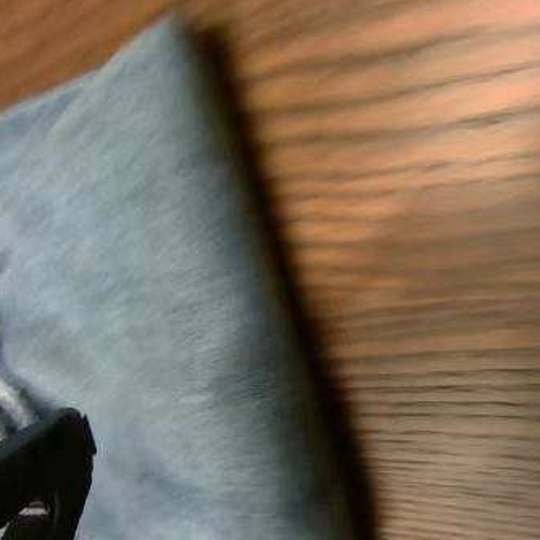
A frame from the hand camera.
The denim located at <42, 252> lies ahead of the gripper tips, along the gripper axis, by 8.5cm.
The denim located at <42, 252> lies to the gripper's left.
